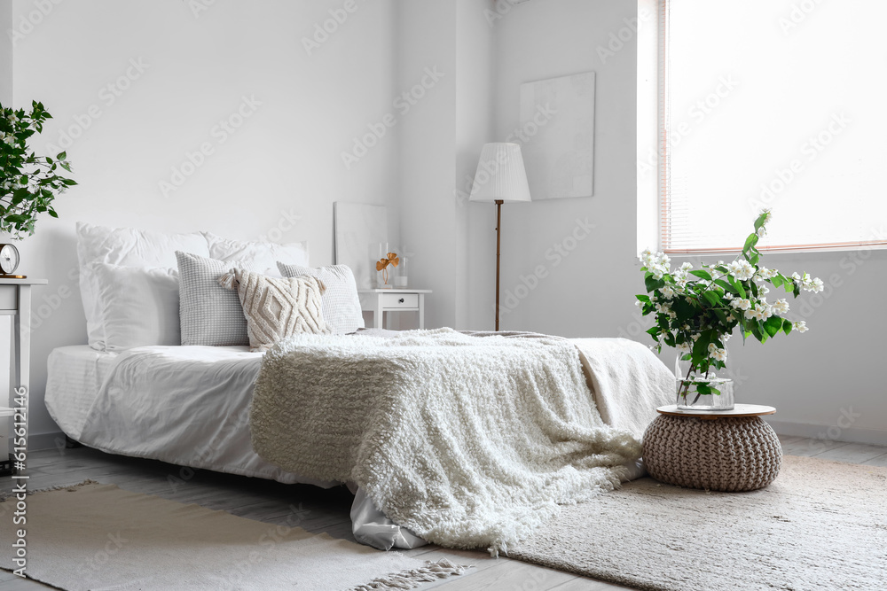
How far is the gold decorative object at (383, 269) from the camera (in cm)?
497.7
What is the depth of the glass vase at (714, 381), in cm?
278.3
